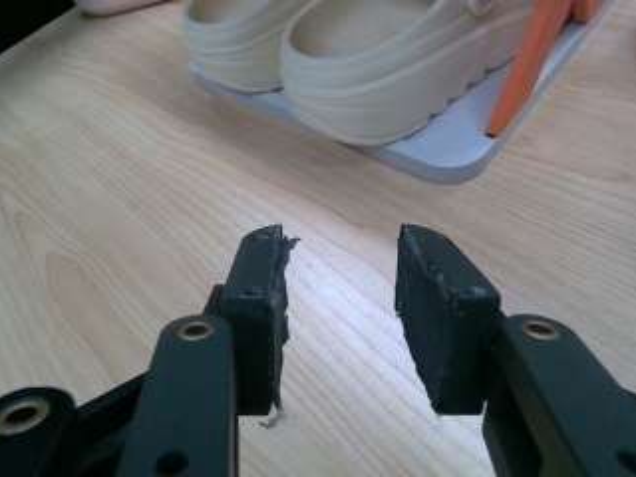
* **estimated depth of point [597, 26] (inches):** 10.8
* **viewer distance to point [348, 20] (inches):** 9.9
* **range point [460, 382] to point [452, 94] (inches):** 7.7
